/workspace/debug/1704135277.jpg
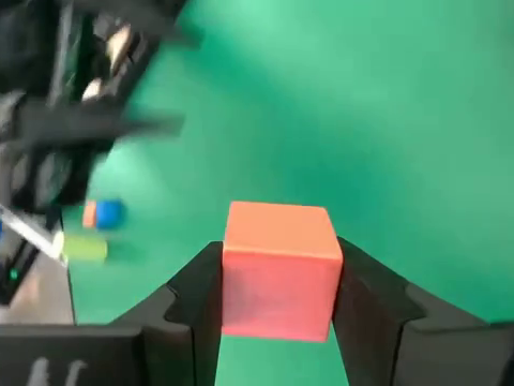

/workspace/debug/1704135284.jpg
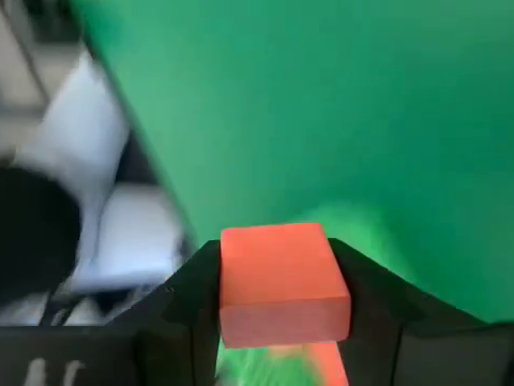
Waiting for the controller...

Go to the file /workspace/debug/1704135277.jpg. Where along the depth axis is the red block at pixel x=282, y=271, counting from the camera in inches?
3.4 in
